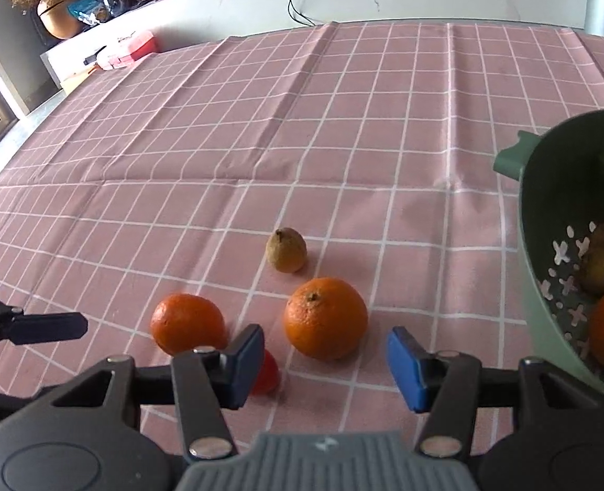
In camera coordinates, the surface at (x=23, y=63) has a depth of 1974 millimeters.
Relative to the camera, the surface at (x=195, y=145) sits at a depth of 374 millimeters.
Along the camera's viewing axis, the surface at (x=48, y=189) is 419 millimeters out.
